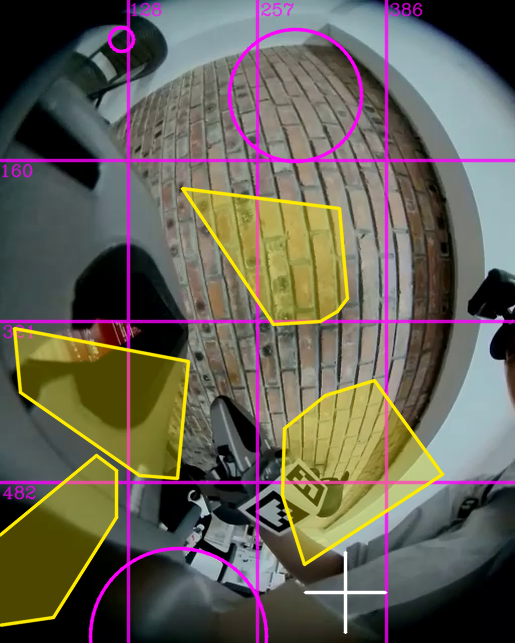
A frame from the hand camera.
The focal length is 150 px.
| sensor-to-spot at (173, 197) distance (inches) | 14 |
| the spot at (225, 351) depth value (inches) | 18 |
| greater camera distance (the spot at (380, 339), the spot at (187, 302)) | spot at (187, 302) |
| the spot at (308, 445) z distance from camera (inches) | 21 |
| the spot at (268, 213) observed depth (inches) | 13 |
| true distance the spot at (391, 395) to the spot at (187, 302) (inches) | 30 |
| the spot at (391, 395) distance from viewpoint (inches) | 16 |
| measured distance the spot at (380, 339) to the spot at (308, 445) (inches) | 21 |
